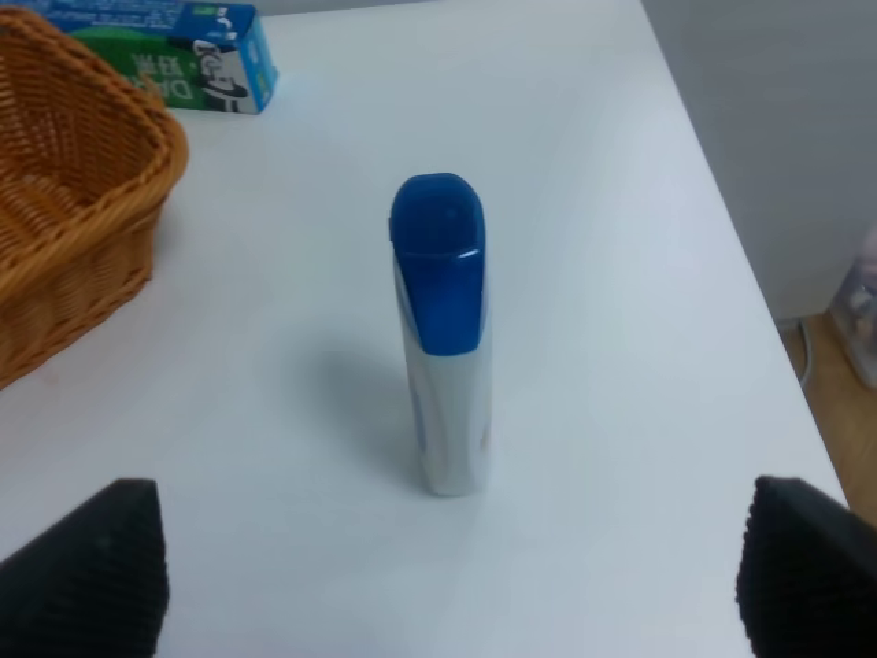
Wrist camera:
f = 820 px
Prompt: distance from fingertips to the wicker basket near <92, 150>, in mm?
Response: About 411mm

